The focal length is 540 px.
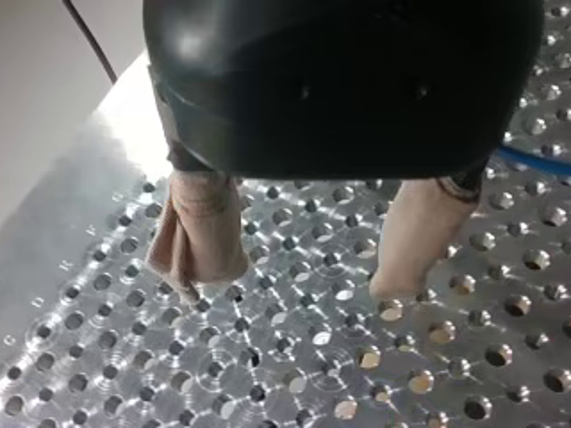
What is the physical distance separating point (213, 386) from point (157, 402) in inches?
0.89

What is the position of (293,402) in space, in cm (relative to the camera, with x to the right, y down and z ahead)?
(0.3, 6.8, 19.4)

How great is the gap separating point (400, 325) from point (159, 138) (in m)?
0.154

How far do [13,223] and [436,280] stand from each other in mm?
204

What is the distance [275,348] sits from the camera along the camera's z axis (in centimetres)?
20.6

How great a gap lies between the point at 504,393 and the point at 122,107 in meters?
0.231

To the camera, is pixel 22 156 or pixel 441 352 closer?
pixel 441 352

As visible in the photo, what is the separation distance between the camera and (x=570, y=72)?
0.242 m

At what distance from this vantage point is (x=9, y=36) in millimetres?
1458

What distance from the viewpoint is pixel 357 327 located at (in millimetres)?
204

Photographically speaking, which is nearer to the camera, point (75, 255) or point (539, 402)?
point (539, 402)

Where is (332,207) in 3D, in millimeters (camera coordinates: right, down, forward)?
(20, -3, 234)

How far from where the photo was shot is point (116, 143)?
0.928 feet

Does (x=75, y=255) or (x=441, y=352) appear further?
(x=75, y=255)

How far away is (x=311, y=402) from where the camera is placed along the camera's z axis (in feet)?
0.634

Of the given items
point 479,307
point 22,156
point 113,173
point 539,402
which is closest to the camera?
point 539,402

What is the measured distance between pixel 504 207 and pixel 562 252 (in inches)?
1.07

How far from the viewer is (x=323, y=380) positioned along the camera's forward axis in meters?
0.196

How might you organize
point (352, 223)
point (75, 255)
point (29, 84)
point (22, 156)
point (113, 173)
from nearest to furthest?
point (352, 223)
point (75, 255)
point (113, 173)
point (22, 156)
point (29, 84)

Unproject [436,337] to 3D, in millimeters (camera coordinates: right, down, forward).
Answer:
(55, 45, 195)

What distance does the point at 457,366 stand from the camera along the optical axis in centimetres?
18.9

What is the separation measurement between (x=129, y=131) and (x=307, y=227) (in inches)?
4.60

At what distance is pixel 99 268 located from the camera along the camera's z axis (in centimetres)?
24.4
